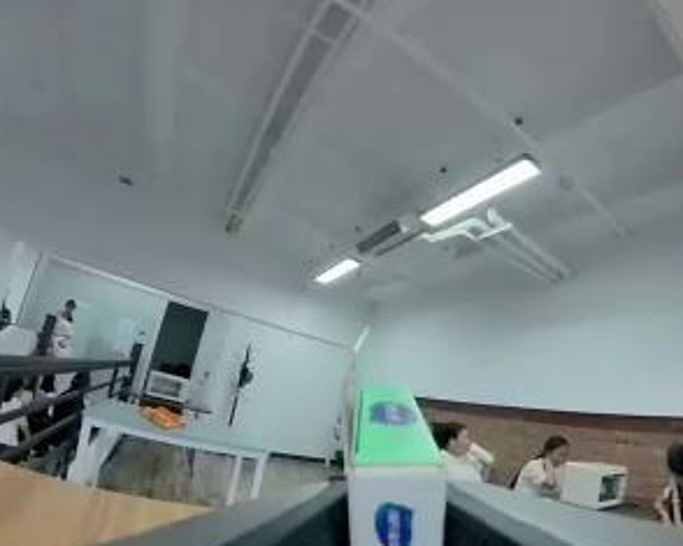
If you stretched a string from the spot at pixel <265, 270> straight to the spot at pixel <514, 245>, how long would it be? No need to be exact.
4.2 m.
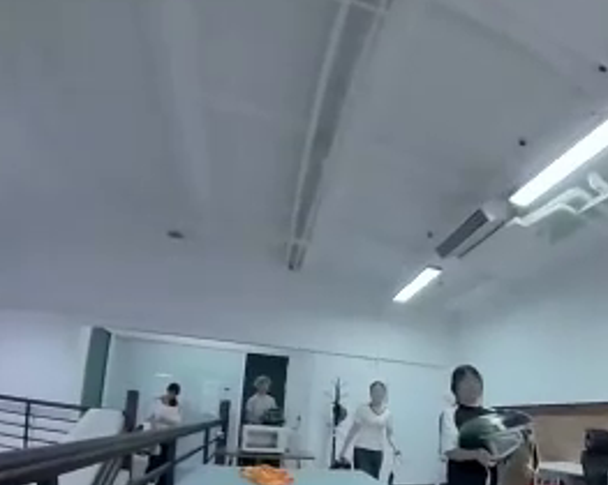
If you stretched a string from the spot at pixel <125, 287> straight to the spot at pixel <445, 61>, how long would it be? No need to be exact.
5.1 m.
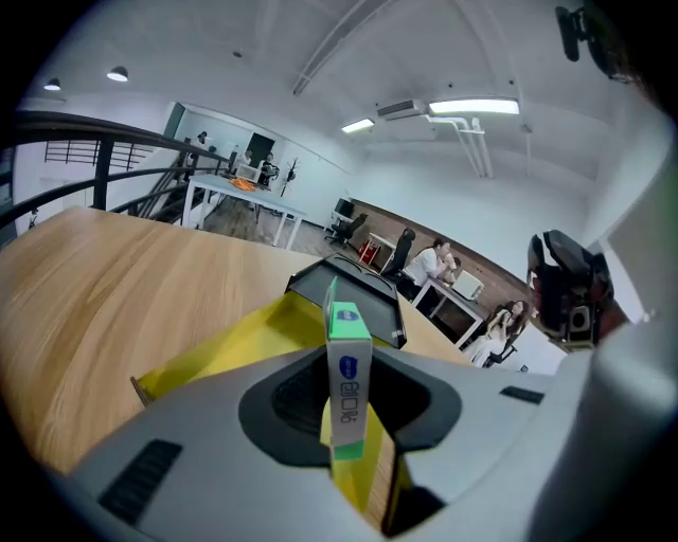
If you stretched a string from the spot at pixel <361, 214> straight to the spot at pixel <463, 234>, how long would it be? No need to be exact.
2.7 m.
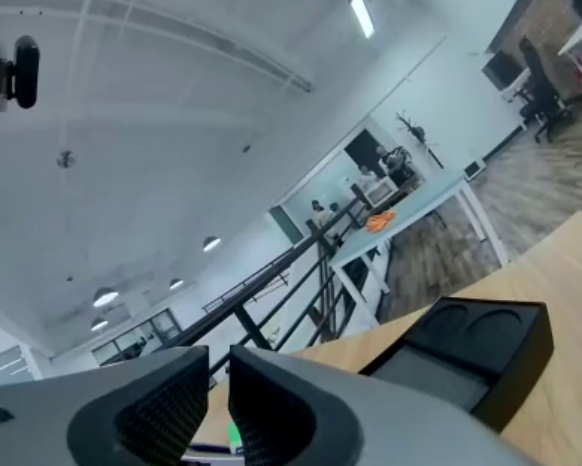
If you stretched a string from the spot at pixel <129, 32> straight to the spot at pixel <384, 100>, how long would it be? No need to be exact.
4.5 m.
